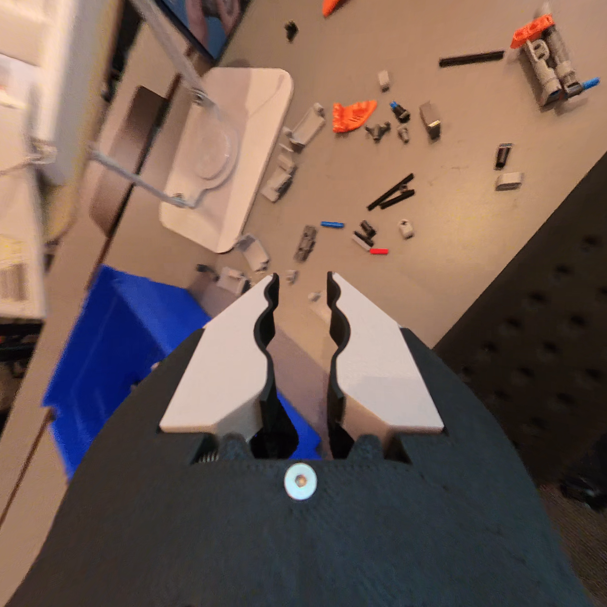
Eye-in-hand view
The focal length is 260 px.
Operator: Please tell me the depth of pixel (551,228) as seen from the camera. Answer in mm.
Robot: That's 174 mm.
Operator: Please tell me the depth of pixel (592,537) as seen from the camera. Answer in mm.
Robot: That's 697 mm.
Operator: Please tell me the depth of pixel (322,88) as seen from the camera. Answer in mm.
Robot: That's 277 mm.
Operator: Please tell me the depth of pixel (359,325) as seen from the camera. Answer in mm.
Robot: That's 95 mm.
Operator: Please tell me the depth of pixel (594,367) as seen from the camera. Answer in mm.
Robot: That's 157 mm.
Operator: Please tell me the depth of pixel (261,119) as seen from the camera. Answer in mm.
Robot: That's 308 mm.
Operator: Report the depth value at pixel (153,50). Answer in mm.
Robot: Pixel (153,50) sits about 429 mm away.
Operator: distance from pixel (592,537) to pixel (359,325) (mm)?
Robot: That's roughly 1151 mm.
